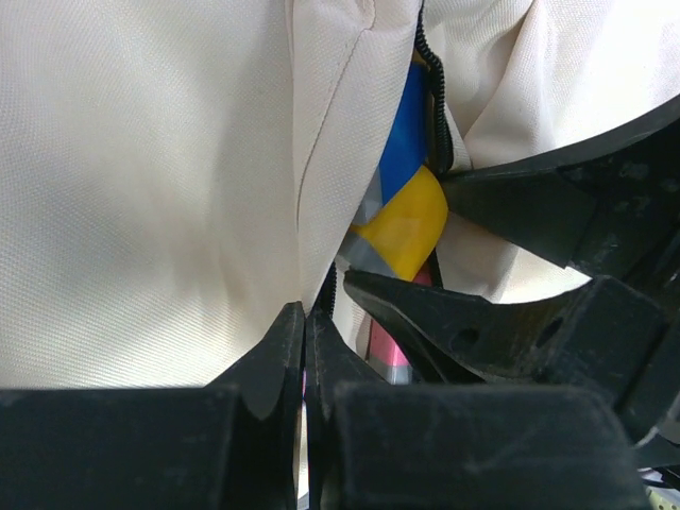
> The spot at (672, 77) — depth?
9.3 inches.
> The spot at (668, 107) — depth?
4.9 inches.
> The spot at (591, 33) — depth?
7.7 inches.
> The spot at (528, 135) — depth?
7.1 inches.
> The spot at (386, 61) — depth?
4.7 inches.
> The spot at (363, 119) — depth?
4.8 inches.
